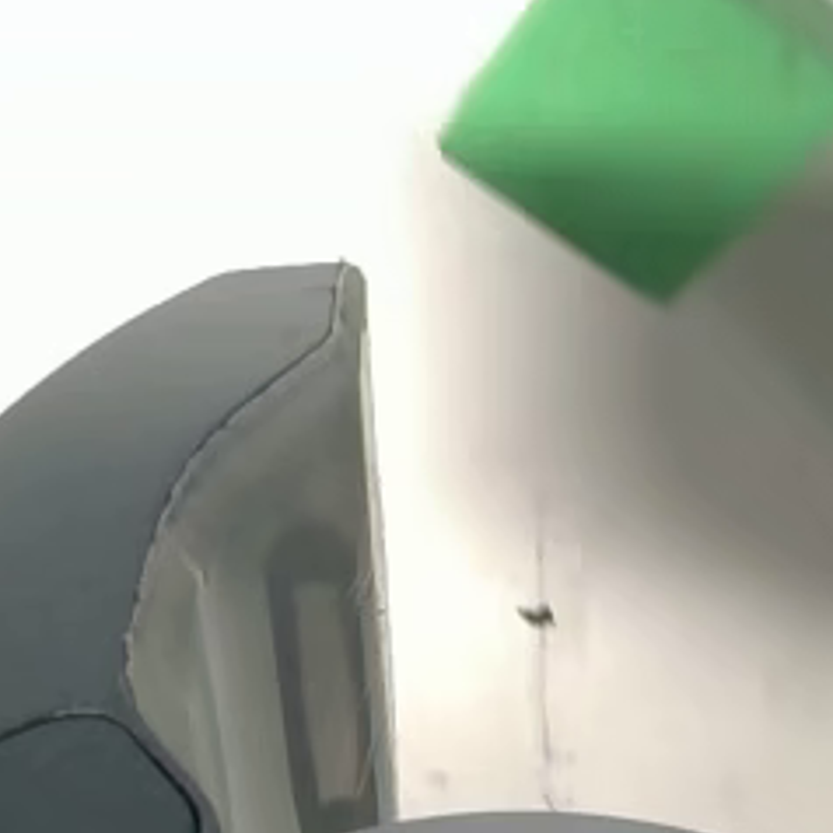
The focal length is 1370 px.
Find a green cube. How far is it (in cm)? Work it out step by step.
Pixel: (673, 78)
Edges: (534, 1), (789, 181)
Span in the image = √((789 − 534)² + (181 − 1)²) = 312 px
Actual span ≈ 4.1 cm
Depth = focal length × actual span / span in the image = 1370 × 4.1 / 312 = 18.0 cm
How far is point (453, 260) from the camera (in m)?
0.241
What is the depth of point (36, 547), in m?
0.086
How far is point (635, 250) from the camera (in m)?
0.189
